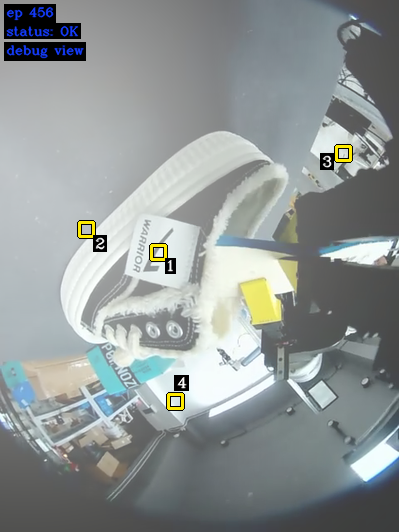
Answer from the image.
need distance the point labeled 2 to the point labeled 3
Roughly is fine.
Just about 4.4 m.
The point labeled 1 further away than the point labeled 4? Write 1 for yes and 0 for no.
0
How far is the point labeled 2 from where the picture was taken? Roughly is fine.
Roughly 0.1 m from the viewpoint.
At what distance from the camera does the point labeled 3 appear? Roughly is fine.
2.5 m.
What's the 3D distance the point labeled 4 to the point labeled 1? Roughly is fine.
About 3.8 m apart.
